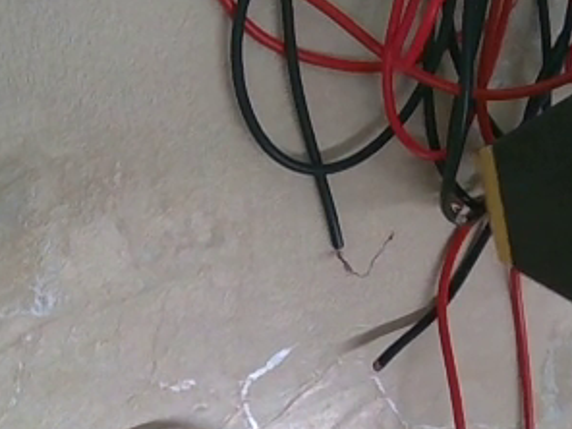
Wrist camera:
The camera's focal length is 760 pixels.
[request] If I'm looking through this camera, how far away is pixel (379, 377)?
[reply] 0.239 m, roughly.
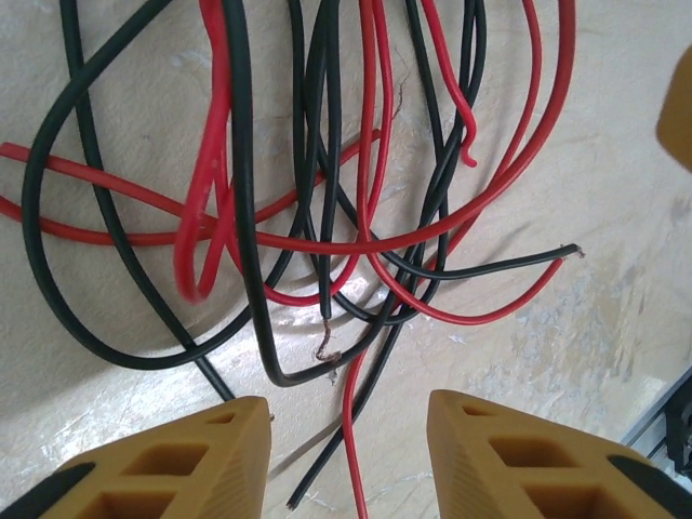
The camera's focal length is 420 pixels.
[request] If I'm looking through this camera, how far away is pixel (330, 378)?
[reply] 0.145 m, roughly.
